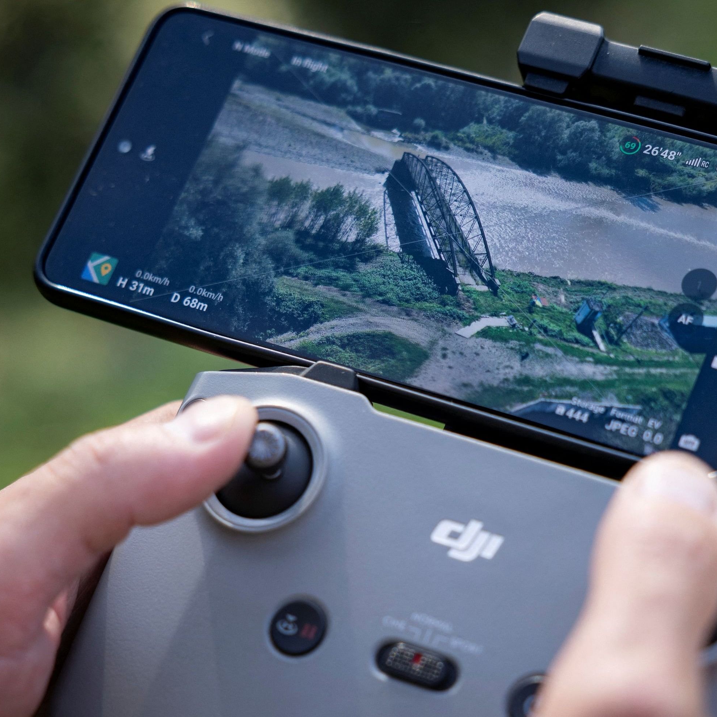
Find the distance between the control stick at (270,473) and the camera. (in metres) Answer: 0.241 m
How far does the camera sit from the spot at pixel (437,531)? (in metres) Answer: 0.239 m
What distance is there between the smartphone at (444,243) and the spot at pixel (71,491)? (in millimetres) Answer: 98 mm
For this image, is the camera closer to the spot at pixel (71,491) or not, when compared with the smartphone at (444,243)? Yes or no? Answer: yes
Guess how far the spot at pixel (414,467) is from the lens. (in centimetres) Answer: 24.3 cm
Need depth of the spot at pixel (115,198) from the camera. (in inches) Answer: 11.3 in
